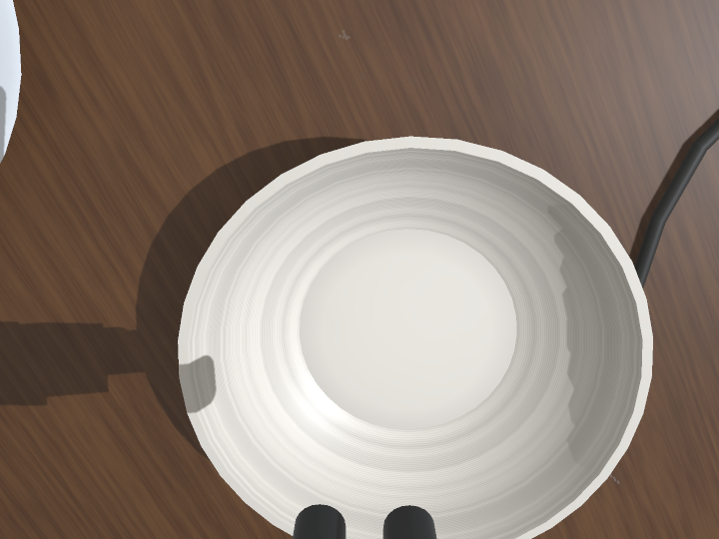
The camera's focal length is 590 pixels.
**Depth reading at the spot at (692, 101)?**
Estimated at 18.5 cm.

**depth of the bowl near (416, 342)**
I'd say 20.9 cm.

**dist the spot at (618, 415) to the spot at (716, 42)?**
11.8 cm

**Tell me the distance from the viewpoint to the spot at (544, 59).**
The camera is 18.3 cm from the spot at (544, 59).

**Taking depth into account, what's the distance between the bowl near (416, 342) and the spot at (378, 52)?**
Close to 9.9 cm.

